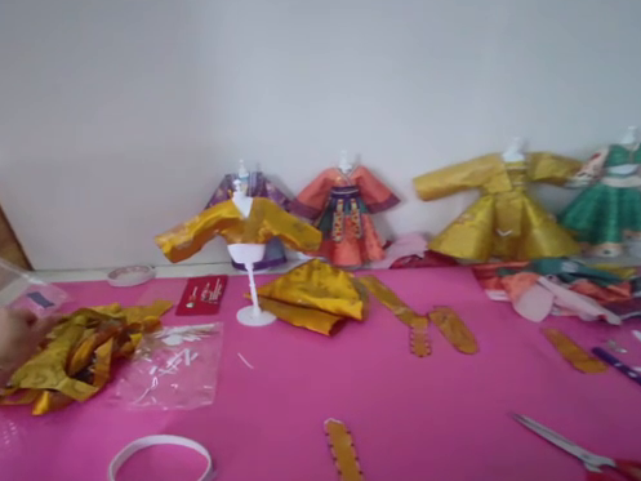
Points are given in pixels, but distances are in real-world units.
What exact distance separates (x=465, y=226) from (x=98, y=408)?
0.62 meters

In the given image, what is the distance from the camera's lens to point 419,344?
0.53m

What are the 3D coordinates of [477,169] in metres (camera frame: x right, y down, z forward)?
(0.221, -0.136, 0.689)

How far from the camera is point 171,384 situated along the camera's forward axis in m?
0.42

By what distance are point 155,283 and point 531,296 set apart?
0.59 m

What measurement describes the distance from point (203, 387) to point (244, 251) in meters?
0.23

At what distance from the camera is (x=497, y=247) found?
2.584ft

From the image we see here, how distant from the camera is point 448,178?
0.72m

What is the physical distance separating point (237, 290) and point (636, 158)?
2.032 feet

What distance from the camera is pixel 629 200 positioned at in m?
0.73

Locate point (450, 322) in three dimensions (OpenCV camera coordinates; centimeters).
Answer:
(16.3, 14.7, 58.0)

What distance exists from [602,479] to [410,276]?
404 millimetres

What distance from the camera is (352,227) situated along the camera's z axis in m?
0.71

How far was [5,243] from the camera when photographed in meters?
0.70

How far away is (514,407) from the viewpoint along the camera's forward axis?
43.0cm

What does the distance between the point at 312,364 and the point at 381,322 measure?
141mm

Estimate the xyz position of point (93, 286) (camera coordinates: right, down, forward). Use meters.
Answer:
(-0.427, 0.114, 0.683)

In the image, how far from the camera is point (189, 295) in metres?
0.65
